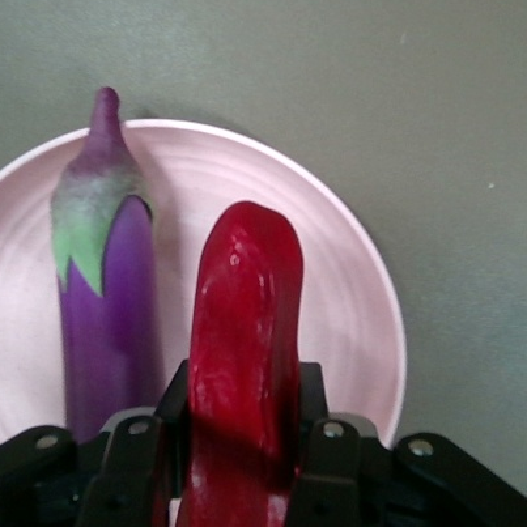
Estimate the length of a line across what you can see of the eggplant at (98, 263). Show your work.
Real size ≈ 3.3 cm
Edges: (56, 266), (153, 260)
Apparent size = √((153 − 56)² + (266 − 260)²) = 97 px
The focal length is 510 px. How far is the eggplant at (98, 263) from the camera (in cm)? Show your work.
Distance from the camera = focal length × real size ÷ apparent size = 510 × 3.3 ÷ 97 = 17.4 cm
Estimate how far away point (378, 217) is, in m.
0.224
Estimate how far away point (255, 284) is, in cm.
12.0
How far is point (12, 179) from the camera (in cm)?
19.6
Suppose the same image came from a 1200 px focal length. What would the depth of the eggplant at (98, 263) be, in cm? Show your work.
Distance from the camera = focal length × real size ÷ apparent size = 1200 × 3.3 ÷ 97 = 40.8 cm
